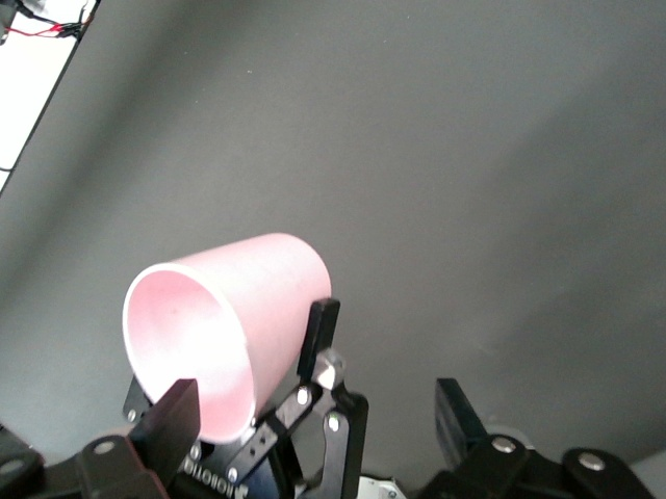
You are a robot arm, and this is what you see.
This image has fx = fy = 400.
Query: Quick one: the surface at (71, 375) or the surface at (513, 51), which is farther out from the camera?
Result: surface at (71, 375)
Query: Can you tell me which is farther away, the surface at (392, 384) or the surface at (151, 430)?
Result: surface at (392, 384)
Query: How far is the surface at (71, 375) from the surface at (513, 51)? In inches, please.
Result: 43.5
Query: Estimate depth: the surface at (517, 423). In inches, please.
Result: 29.1
